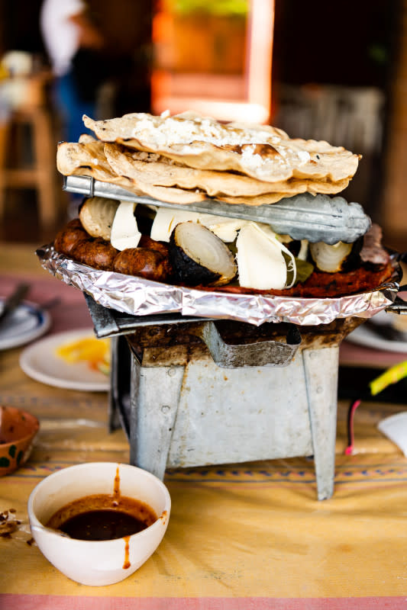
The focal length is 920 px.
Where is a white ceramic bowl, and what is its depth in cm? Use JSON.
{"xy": [97, 552], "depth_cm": 62.2}
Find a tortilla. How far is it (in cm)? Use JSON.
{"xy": [227, 147], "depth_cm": 72.4}
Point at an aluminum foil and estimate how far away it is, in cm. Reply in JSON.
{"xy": [210, 303], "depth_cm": 67.5}
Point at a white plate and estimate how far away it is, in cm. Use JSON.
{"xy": [59, 367], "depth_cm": 98.2}
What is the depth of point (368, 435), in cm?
88.0
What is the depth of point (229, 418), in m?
0.77
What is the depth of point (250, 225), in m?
0.74
